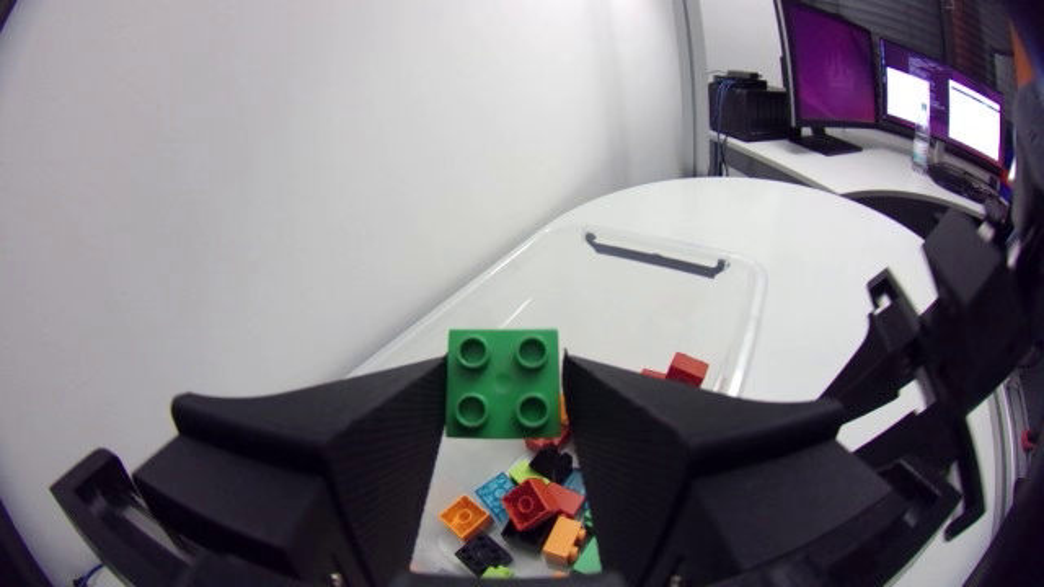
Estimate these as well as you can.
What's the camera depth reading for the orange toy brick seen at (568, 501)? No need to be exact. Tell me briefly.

9 inches, roughly.

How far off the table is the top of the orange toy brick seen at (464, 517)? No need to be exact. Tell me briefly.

It reaches 1 inch.

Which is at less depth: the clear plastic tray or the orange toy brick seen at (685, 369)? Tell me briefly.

The orange toy brick.

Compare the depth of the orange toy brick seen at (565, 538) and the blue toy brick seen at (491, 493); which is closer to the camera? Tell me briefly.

The orange toy brick is nearer.

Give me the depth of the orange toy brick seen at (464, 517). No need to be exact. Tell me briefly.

About 10 inches from the camera.

